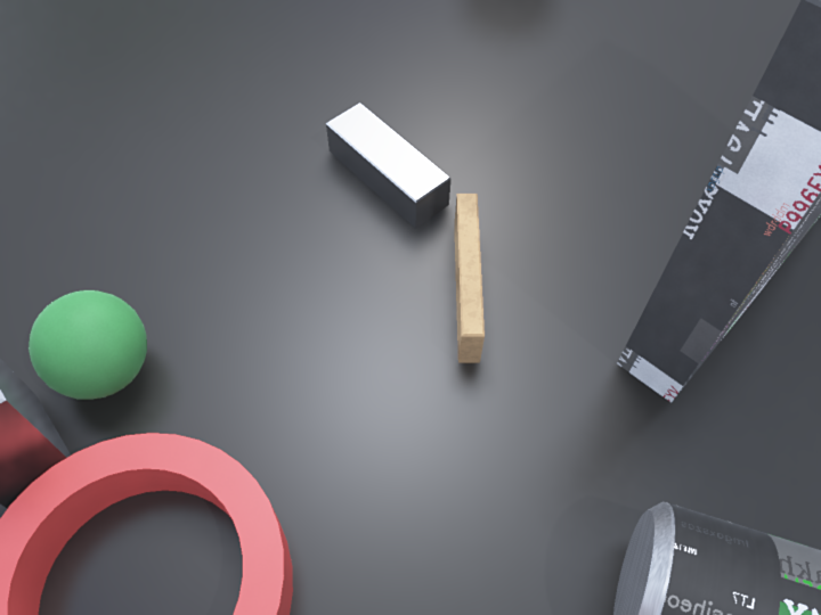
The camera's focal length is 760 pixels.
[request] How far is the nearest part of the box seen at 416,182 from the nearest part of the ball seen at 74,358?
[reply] Approximately 4.9 inches.
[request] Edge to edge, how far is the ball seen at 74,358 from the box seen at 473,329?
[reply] Approximately 4.9 inches.
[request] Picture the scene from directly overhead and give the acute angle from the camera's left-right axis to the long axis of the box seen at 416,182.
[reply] Approximately 48 deg.
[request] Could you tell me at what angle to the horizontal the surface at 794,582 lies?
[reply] Approximately 13 deg.
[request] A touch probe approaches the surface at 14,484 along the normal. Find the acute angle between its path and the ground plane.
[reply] Approximately 0 deg.
